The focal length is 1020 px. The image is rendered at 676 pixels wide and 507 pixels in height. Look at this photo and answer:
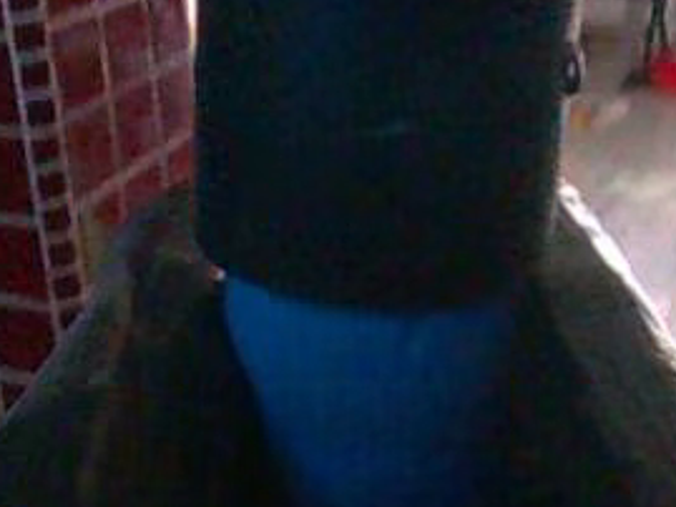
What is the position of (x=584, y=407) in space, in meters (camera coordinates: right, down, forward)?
(0.015, 0.009, 0.064)

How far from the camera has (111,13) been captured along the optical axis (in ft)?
1.69

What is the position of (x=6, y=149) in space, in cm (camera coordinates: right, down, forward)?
(-16.3, -5.1, 48.9)

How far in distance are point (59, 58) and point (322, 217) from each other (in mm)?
444

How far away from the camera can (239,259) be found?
0.06 meters

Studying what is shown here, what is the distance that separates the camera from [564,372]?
0.07 metres

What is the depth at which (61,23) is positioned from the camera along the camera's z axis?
47.1 centimetres

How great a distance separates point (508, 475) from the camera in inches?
2.65

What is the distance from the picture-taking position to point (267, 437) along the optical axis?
6.8 centimetres

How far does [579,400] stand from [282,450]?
0.75 inches

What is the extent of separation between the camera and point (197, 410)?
2.52 inches

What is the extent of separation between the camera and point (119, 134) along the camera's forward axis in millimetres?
534

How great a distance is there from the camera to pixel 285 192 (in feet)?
0.20

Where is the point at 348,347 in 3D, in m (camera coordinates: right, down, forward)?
(0.000, 0.006, 0.064)
